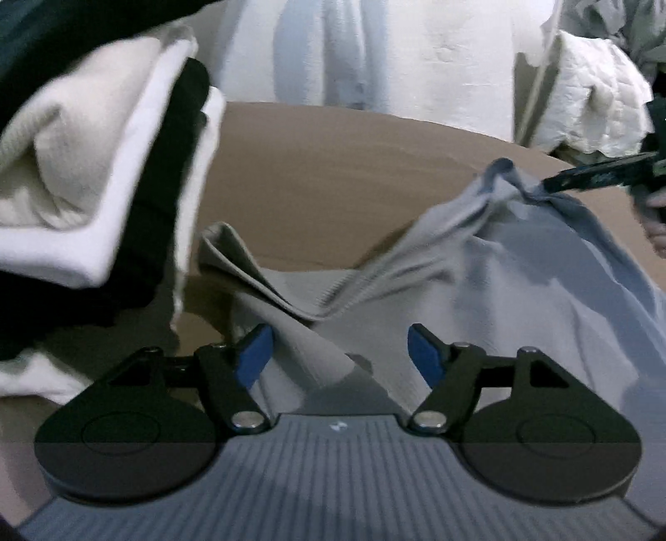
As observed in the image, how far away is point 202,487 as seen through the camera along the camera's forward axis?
0.133 feet

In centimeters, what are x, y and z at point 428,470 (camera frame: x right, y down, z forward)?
(1.6, 3.5, 4.5)

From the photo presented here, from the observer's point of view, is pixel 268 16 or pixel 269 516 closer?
pixel 269 516

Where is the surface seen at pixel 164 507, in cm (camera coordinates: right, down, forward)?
(-3.0, 4.0, 3.5)

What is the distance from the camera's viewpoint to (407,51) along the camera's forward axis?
1.905 feet

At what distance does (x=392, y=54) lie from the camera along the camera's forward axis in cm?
57.8

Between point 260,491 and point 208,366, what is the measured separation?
2.04 inches

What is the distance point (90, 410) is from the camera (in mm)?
52

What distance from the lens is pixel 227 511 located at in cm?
3.8

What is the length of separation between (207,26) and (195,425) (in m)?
0.811

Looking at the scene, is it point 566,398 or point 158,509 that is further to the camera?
point 566,398

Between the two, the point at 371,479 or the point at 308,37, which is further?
the point at 308,37

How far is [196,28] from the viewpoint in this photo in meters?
0.509

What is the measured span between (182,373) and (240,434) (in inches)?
1.56

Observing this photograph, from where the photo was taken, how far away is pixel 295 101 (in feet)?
2.119

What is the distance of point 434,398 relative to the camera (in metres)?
0.070

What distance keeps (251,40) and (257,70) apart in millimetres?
81
